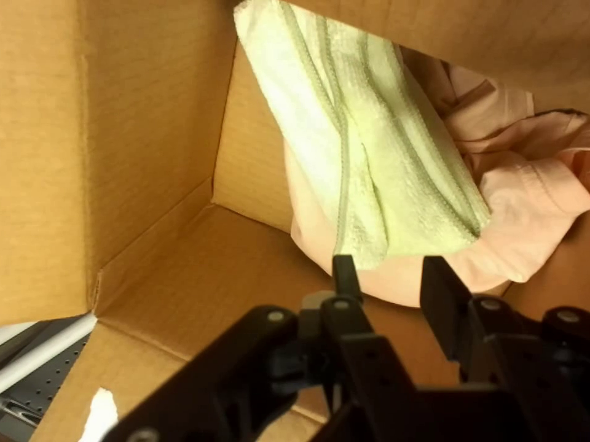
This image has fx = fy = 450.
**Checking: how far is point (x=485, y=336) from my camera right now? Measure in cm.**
10.7 cm

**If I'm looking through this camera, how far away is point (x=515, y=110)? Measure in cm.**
29.3 cm

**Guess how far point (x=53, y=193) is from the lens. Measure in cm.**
23.7 cm

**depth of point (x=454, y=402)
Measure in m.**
0.091 m

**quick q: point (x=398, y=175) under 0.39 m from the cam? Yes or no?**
Yes

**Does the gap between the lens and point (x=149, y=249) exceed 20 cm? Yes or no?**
Yes

